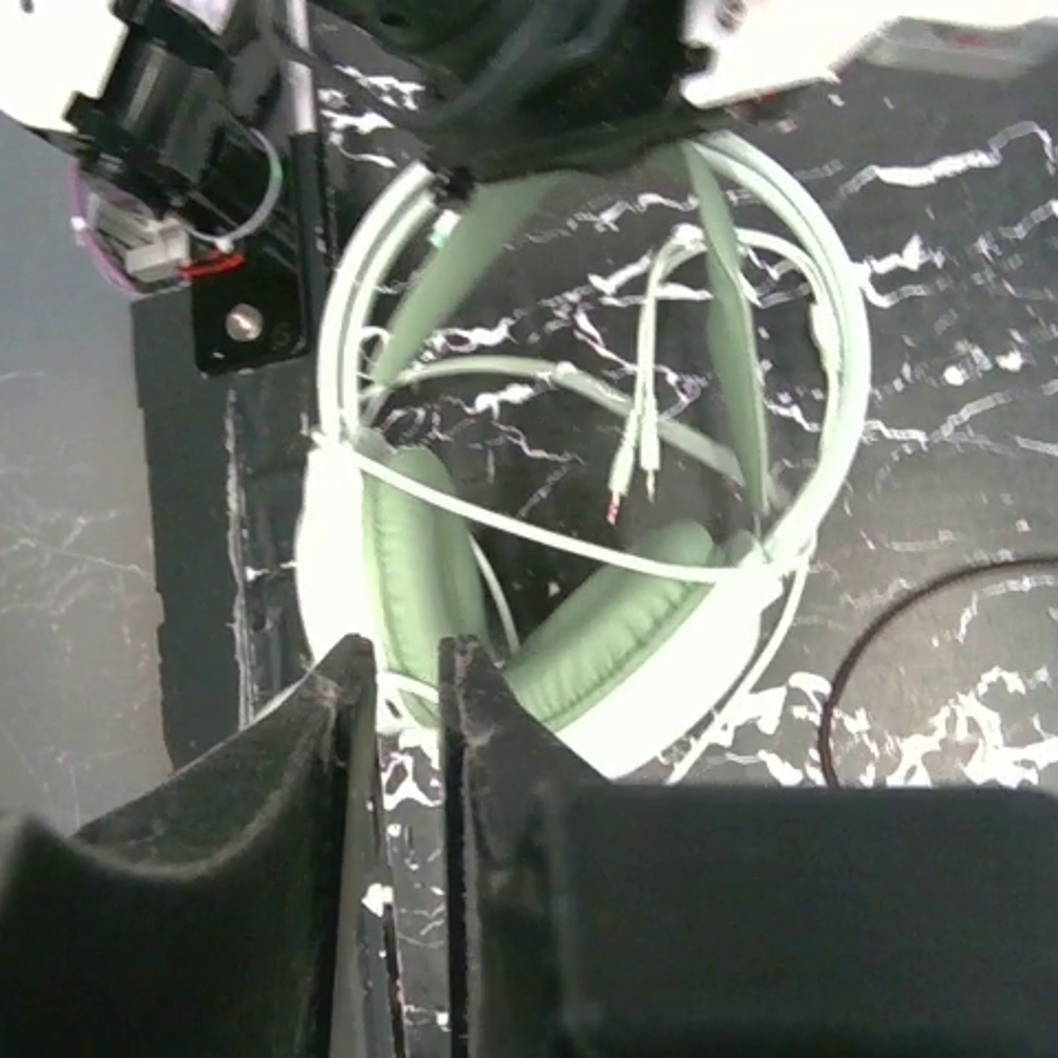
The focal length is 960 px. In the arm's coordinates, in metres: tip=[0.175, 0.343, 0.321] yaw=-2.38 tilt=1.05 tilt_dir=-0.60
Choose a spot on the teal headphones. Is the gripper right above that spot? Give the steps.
Teal headphones: at (646, 649)
Where the gripper would land: (593, 660)
Error right in the image ≈ 0.017 m
Error up in the image ≈ 0.003 m
Image right, in the arm's axes = (cos(yaw), sin(yaw)) = (cos(-2.38), sin(-2.38)) = (-0.724, -0.690)
Image up, in the arm's axes = (-sin(yaw), cos(yaw)) = (0.690, -0.724)
Move = error right × image right + error up × image up = 0.017 × (-0.724, -0.690) + 0.003 × (0.690, -0.724) = (-0.010, -0.014) m
New position = tip + move = (0.175, 0.343) + (-0.010, -0.014) = (0.165, 0.329) m
Length of the move = √((-0.010)² + (-0.014)²) = 0.017 m
Lined up (within 0.02 m)? 0.017 < 0.02, so yes
